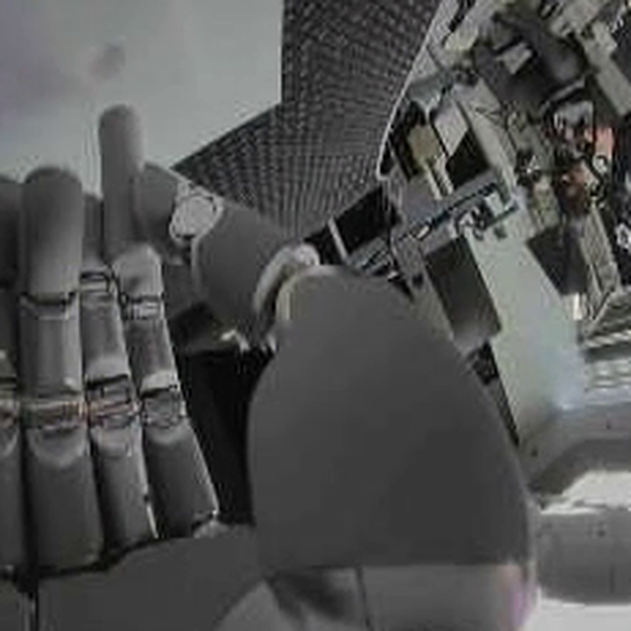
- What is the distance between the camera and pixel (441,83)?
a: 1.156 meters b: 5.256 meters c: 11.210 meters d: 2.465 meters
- a: 1.156 meters
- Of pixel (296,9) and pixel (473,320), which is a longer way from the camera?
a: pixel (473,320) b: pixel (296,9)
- a: pixel (473,320)
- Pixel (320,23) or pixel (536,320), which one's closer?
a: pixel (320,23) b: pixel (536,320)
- a: pixel (320,23)
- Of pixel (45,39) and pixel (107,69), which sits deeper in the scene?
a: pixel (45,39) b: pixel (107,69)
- b: pixel (107,69)
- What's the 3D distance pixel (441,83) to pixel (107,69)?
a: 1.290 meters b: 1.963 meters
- a: 1.290 meters
